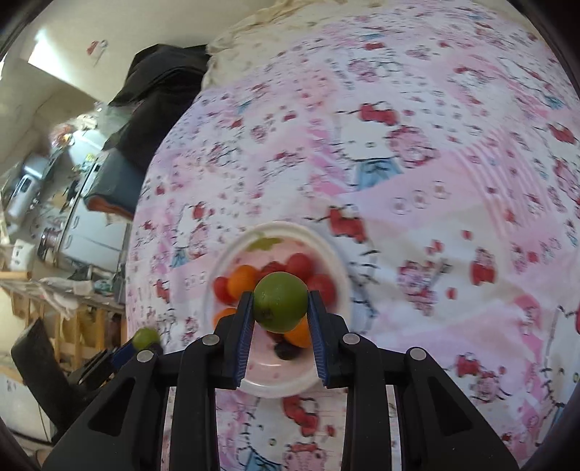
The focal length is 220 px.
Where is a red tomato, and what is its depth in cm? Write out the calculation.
Location: (323, 283)
Edges: (312, 276), (335, 300)
Size in pixels = sqrt((335 - 312)**2 + (300 - 276)**2) = 33 px
True size ~ 3.1 cm
Distance = focal length * true size / size in pixels = 220 * 3.1 / 33 = 20.7 cm
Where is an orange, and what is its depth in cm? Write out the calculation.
Location: (242, 280)
Edges: (229, 294), (255, 268)
Size in pixels = sqrt((255 - 229)**2 + (294 - 268)**2) = 37 px
True size ~ 4.4 cm
Distance = focal length * true size / size in pixels = 220 * 4.4 / 37 = 26.2 cm
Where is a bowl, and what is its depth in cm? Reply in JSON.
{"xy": [270, 376], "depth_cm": 21.3}
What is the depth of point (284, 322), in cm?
11.2
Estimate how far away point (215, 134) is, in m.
0.46
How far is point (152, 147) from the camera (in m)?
0.58
